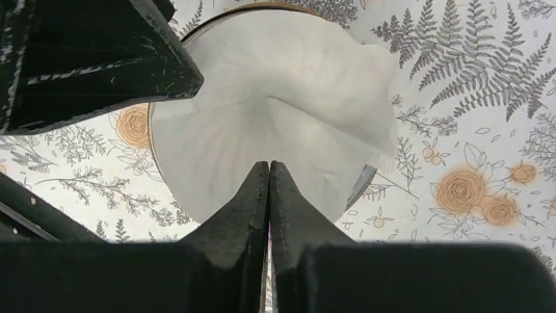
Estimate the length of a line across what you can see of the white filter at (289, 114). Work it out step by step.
Real size ≈ 10.5 cm
Edges: (151, 117), (393, 113)
Size in the image = √((393 - 151)² + (117 - 113)²) = 242 px
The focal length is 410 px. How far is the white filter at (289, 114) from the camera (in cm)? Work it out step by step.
Distance = focal length × real size / size in the image = 410 × 10.5 / 242 = 17.8 cm
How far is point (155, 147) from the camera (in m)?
0.180
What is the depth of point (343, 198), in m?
0.180
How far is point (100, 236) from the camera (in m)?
0.380
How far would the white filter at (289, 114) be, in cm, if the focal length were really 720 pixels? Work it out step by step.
Distance = focal length × real size / size in the image = 720 × 10.5 / 242 = 31.2 cm
